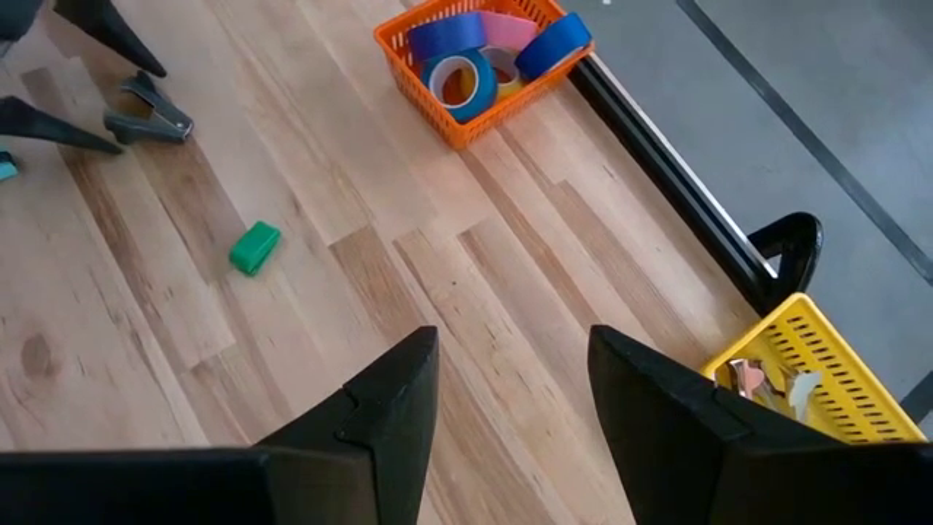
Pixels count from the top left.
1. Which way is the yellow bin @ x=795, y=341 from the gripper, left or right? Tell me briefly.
The yellow bin @ x=795, y=341 is positioned to the gripper's right.
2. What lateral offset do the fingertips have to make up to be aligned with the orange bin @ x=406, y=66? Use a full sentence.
The left-right offset of the orange bin @ x=406, y=66 with respect to the end effector is 0.064 meters left.
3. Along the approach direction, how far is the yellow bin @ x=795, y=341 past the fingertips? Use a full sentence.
The yellow bin @ x=795, y=341 lies ahead of the gripper tips, along the gripper axis, by 0.229 meters.
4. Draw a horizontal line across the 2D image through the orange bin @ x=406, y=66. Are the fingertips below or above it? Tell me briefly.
The fingertips appear below the orange bin @ x=406, y=66 in the 2D image.
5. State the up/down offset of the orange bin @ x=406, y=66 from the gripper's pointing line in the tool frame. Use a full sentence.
Relative to where the jaws point in the wrist view, the orange bin @ x=406, y=66 is 0.069 meters up.
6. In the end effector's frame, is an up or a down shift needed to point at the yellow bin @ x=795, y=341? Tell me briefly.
Move the gripper down.
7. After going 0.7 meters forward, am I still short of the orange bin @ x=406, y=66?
no
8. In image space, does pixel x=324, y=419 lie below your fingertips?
Yes.
